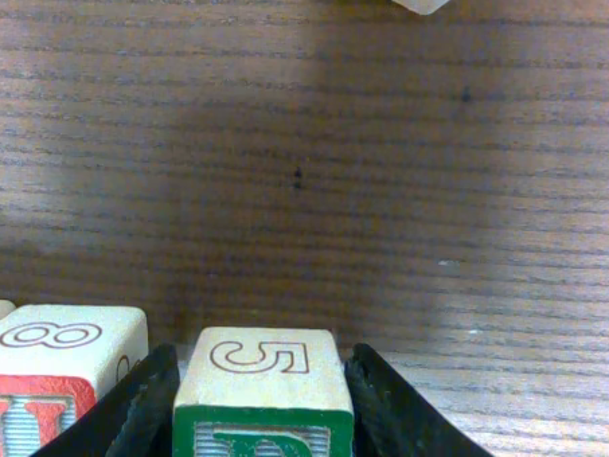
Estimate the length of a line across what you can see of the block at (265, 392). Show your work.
True size ≈ 2.9 cm
Edge pixels: (178, 392), (348, 392)
Apparent size = 348 - 178 = 170 px
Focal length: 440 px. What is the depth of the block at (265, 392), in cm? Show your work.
Distance = focal length * true size / apparent size = 440 * 2.9 / 170 = 7.5 cm
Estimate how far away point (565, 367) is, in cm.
10.0
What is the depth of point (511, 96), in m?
0.09
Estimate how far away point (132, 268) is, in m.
0.10
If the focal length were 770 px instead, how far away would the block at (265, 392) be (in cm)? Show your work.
Distance = focal length * true size / apparent size = 770 * 2.9 / 170 = 13.1 cm
